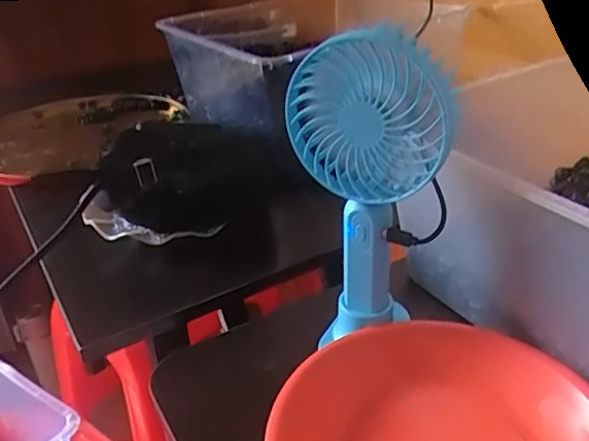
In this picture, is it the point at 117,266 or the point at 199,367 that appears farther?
the point at 117,266

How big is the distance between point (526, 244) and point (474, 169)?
5.7cm

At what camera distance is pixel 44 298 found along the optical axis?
1.163m

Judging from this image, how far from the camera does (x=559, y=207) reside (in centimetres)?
30.4

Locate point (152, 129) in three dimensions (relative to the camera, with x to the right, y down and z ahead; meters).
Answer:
(-0.175, -0.113, 0.716)

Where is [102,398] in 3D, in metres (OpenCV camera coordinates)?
(-0.432, 0.400, 1.304)

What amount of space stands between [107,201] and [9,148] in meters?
0.375

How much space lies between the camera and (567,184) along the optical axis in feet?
1.783

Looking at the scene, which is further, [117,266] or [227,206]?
[117,266]

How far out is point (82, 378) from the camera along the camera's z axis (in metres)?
1.228

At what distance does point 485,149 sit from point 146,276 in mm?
353

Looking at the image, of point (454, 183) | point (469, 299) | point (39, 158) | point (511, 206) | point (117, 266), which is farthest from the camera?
point (39, 158)

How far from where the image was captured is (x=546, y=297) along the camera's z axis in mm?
364

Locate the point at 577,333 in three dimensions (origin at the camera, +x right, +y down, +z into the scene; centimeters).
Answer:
(17.2, 6.9, 35.2)

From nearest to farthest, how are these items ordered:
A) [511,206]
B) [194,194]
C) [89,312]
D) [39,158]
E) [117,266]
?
[511,206]
[194,194]
[117,266]
[89,312]
[39,158]

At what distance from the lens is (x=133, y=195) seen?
463 millimetres

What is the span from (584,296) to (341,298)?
0.519ft

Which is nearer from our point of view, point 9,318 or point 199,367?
point 199,367

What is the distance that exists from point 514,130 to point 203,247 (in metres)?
0.312

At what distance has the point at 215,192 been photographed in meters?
0.508

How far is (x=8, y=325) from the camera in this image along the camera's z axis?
1257 mm

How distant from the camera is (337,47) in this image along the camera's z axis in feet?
1.085

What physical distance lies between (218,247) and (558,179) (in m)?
0.332
